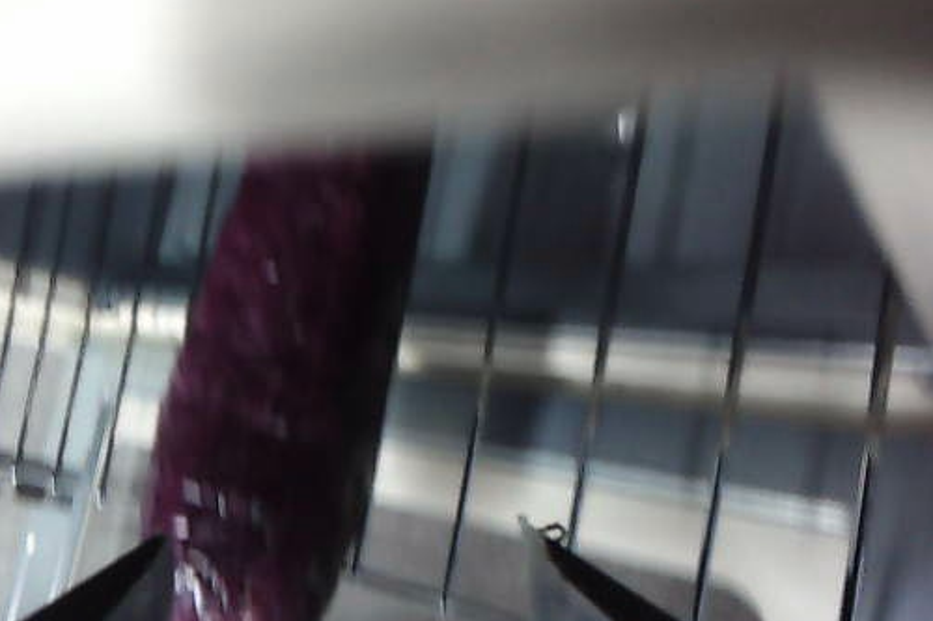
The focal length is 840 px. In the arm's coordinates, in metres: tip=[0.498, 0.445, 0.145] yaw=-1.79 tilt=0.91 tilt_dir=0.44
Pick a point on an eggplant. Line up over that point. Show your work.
Eggplant: pixel (277, 437)
Where the gripper would land: (618, 601)
Gap right in the picture ≈ -0.022 m
Gap up in the picture ≈ 0.024 m
Picture right, in the arm's axes = (cos(yaw), sin(yaw)) = (cos(-1.79), sin(-1.79)) = (-0.217, -0.976)
Picture up, in the arm's axes = (-sin(yaw), cos(yaw)) = (0.976, -0.217)
Move = gap right · picture right + gap up · picture up = -0.022 · (-0.217, -0.976) + 0.024 · (0.976, -0.217) = (0.028, 0.016) m
Goal = tip + move = (0.498, 0.445) + (0.028, 0.016) = (0.526, 0.461) m
Length of the move = √(0.028² + 0.016²) = 0.032 m
Lined up before the move (within 0.02 m)? 0.032 ≥ 0.02, so no
